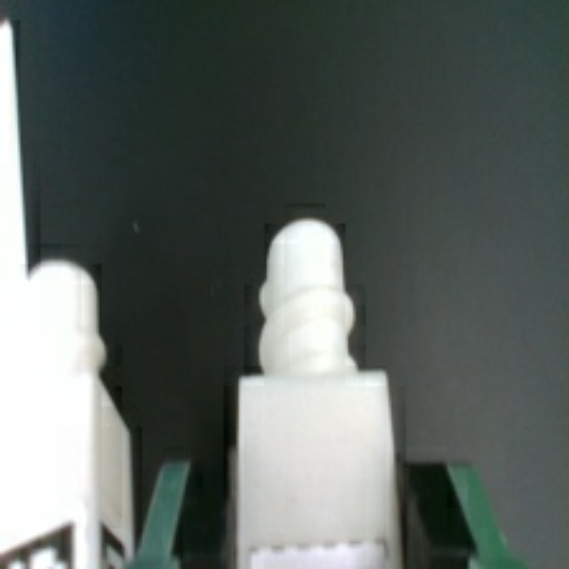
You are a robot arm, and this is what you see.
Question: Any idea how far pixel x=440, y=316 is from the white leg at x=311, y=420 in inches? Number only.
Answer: 3

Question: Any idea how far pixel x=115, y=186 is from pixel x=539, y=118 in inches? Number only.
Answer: 7

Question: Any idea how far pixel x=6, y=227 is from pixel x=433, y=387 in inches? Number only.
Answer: 6

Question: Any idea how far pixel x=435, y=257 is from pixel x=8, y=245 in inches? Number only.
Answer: 6

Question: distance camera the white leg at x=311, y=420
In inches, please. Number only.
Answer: 3

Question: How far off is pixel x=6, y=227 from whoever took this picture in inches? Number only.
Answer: 6

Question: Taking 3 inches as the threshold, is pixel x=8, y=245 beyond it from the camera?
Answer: Yes.

